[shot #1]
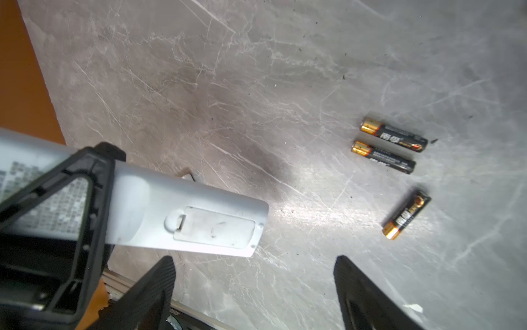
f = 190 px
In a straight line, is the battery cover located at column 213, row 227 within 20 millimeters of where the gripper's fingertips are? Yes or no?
No.

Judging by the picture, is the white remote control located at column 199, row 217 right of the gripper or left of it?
Left.

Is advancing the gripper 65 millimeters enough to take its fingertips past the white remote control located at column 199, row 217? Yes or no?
Yes.

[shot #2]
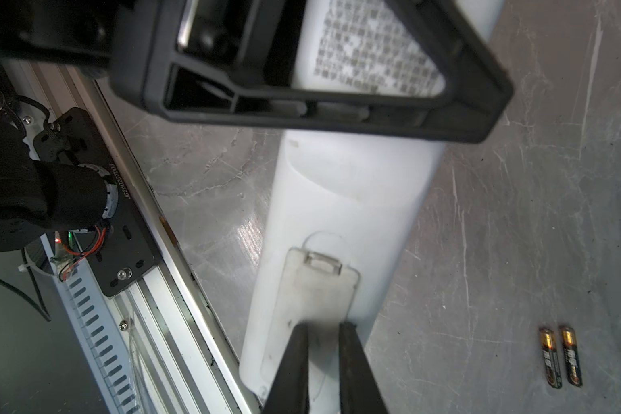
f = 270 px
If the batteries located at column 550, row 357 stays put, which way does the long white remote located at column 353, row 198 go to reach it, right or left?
Right.

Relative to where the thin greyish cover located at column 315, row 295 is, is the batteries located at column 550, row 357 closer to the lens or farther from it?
Farther.

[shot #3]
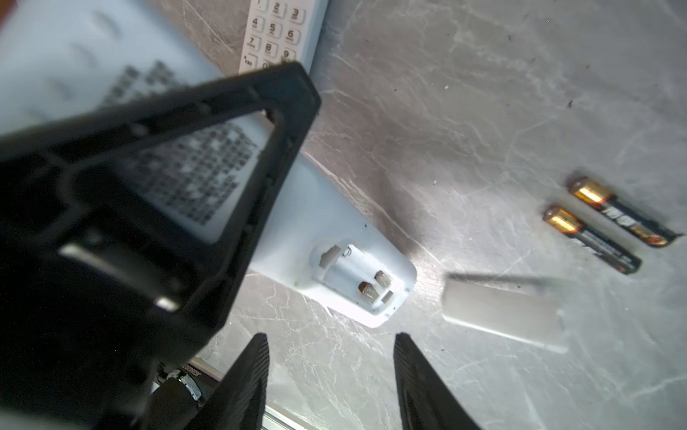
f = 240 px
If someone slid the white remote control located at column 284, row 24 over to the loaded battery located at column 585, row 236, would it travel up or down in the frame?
Down.

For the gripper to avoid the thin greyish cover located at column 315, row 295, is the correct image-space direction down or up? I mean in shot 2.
Down.

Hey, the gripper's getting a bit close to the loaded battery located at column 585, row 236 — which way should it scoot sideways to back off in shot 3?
Left.

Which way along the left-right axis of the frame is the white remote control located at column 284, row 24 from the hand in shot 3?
Left.

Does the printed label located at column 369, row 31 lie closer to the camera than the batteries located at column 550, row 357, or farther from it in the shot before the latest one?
Closer.

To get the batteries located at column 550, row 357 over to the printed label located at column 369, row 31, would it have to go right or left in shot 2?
Left.

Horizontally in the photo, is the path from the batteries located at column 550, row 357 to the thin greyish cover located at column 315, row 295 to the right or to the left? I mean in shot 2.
Left.

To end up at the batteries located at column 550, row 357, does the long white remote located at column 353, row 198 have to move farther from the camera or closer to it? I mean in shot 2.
Farther.

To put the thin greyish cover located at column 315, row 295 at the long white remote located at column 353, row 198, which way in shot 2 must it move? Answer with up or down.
Up.

